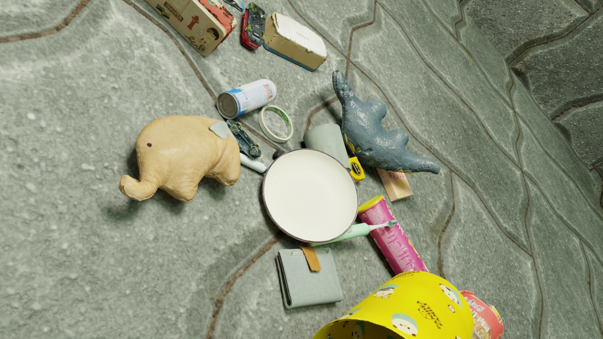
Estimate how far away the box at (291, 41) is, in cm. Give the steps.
Edge pixels: (265, 27), (326, 57)
True span ≈ 16.9 cm
Span in pixels = sqrt((326 - 265)^2 + (57 - 27)^2) = 68 px
Focal length ≈ 430 px
Depth = focal length * true span / span in pixels = 430 * 16.9 / 68 = 106.9 cm
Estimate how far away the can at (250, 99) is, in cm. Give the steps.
Edge pixels: (217, 109), (276, 86)
True span ≈ 12.5 cm
Span in pixels = sqrt((276 - 217)^2 + (109 - 86)^2) = 63 px
Depth = focal length * true span / span in pixels = 430 * 12.5 / 63 = 85.3 cm
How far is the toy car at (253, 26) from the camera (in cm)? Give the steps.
Edge pixels: (256, 4), (250, 49)
True span ≈ 10.4 cm
Span in pixels = sqrt((256 - 250)^2 + (49 - 4)^2) = 45 px
Depth = focal length * true span / span in pixels = 430 * 10.4 / 45 = 99.4 cm
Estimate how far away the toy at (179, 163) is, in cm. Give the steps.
Edge pixels: (121, 177), (239, 177)
True span ≈ 18.3 cm
Span in pixels = 239 - 121 = 118 px
Depth = focal length * true span / span in pixels = 430 * 18.3 / 118 = 66.7 cm
